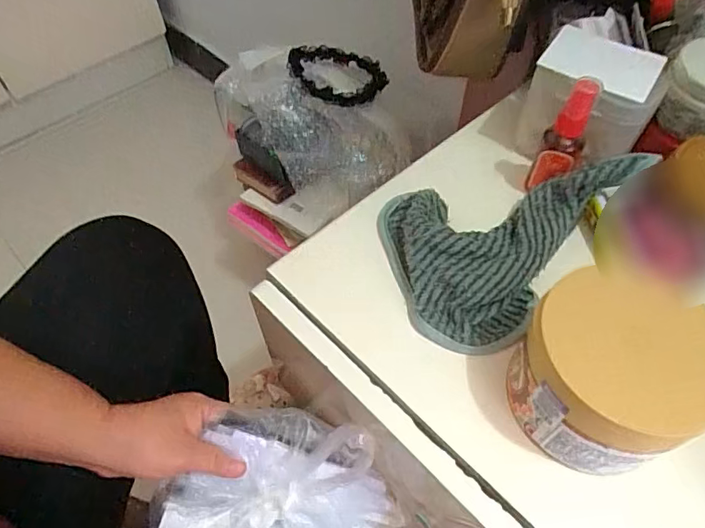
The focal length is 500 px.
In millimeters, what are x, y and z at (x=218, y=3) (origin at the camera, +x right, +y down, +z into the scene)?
(-250, -487, 936)

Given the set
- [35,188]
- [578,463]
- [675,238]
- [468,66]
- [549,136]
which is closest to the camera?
[578,463]

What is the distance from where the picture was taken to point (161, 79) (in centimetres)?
117.3

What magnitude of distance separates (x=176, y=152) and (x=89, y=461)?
91.0 centimetres

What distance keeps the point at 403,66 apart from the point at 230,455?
70.3cm

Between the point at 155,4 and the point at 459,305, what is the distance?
1.10 meters

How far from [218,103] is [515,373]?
0.58 metres

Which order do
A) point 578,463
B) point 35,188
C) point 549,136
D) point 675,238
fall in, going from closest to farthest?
point 578,463
point 675,238
point 549,136
point 35,188

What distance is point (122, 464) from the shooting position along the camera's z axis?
0.35 meters

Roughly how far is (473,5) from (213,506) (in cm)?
44.4

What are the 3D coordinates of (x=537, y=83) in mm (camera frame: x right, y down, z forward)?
(144, -141, 391)

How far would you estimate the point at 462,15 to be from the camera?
41.8 cm

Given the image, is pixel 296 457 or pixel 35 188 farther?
pixel 35 188

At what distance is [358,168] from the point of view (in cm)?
61.1

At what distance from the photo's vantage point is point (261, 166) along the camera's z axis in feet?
2.42

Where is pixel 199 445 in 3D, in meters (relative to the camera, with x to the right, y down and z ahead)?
(-0.115, 0.137, 0.378)

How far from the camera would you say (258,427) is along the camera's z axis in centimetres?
38.3

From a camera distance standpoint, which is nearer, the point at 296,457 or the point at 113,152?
the point at 296,457

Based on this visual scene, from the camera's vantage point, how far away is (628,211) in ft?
1.17

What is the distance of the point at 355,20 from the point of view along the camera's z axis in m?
0.74

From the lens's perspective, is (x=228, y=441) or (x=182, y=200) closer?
(x=228, y=441)

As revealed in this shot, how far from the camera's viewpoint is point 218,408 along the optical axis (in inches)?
15.64

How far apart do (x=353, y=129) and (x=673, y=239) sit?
385mm
